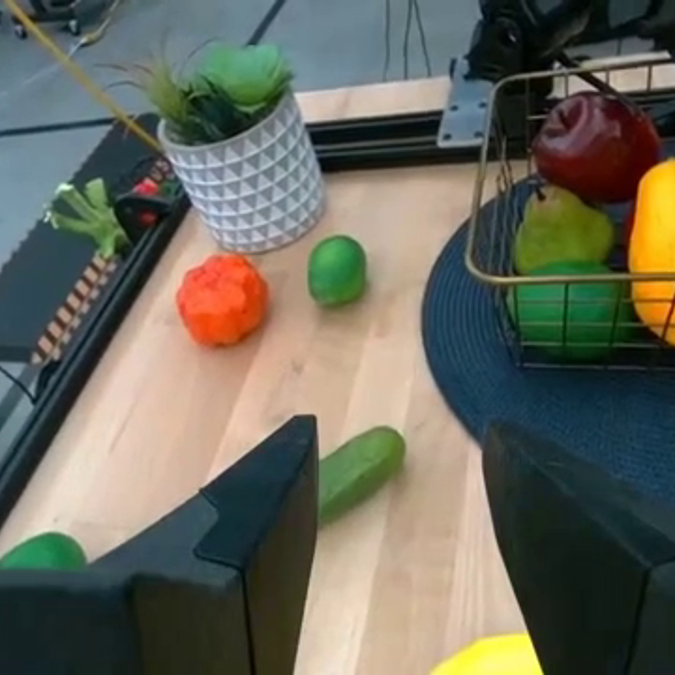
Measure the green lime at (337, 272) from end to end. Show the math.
Physical size ≈ 5.7 cm
Endpoints: (337, 237), (337, 304)
Size in pixels = 304 − 237 = 67 px
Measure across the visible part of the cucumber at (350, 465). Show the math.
Physical size ≈ 3.6 cm
Endpoints: (337, 448), (371, 493)
Size in pixels = √((371 − 337)² + (493 − 448)²) = 56 px
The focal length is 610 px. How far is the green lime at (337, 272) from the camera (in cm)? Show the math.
Depth = focal length × physical size / size in pixels = 610 × 5.7 / 67 = 51.9 cm
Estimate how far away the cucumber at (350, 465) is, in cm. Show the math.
Depth = focal length × physical size / size in pixels = 610 × 3.6 / 56 = 39.2 cm
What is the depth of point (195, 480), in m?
0.450
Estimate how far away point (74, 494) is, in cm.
47.0
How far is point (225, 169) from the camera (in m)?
0.531
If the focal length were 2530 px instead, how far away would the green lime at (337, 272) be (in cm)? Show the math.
Depth = focal length × physical size / size in pixels = 2530 × 5.7 / 67 = 215.2 cm
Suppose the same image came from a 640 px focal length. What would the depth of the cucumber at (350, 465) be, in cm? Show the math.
Depth = focal length × physical size / size in pixels = 640 × 3.6 / 56 = 41.1 cm
